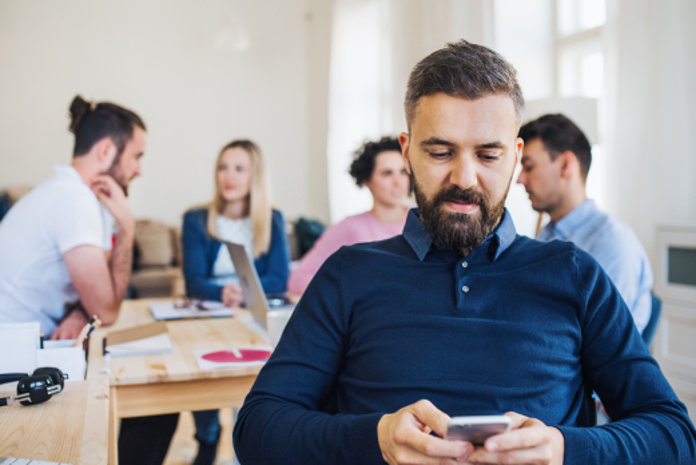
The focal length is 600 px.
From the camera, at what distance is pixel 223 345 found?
5.92ft

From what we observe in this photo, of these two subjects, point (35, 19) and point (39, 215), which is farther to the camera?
point (35, 19)

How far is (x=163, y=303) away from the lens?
251 cm

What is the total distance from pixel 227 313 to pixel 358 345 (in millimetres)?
1264

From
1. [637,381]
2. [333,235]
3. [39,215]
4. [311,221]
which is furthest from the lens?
[311,221]

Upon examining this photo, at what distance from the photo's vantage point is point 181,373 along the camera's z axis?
59.9 inches

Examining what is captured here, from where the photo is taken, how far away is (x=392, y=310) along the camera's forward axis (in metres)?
1.11

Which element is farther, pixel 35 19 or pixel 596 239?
pixel 35 19

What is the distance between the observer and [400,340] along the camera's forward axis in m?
1.08

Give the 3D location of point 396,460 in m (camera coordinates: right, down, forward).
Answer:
(0.07, 0.33, 0.87)

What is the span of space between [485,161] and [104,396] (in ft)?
3.07

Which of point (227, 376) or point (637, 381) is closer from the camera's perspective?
point (637, 381)

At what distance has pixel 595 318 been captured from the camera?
1.10 m

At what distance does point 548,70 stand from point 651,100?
2.70ft

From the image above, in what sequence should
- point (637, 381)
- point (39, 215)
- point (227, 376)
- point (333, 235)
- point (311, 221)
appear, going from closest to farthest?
point (637, 381) → point (227, 376) → point (39, 215) → point (333, 235) → point (311, 221)

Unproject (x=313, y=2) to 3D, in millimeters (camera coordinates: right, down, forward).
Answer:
(-390, -2584, 6723)

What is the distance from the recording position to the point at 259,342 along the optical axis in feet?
6.03

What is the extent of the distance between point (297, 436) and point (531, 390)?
16.1 inches

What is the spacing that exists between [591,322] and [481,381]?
0.24 metres

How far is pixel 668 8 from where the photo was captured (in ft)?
9.30

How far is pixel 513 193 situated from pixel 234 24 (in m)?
3.29

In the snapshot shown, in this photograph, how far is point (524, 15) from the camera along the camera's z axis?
3.57m

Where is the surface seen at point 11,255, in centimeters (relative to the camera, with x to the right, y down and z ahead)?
(-108, 7, 191)
